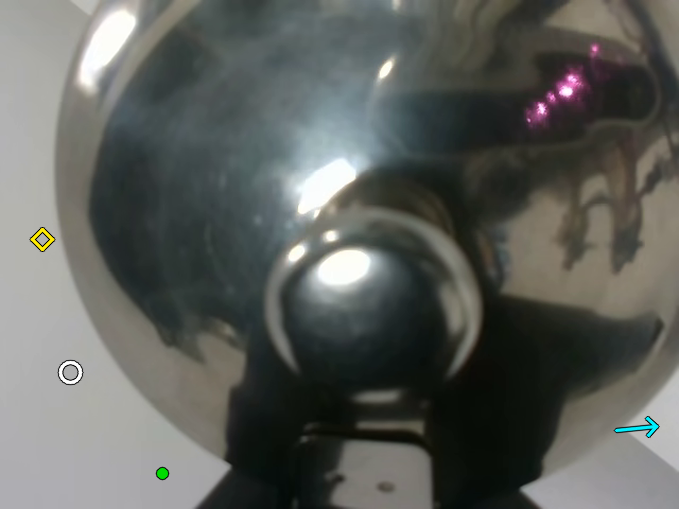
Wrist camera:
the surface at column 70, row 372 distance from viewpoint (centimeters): 36.1
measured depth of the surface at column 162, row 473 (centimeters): 35.7
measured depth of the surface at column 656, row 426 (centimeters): 33.2
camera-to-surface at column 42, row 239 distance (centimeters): 38.2
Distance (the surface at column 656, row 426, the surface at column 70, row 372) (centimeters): 31.4
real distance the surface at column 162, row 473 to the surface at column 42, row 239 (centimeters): 15.3
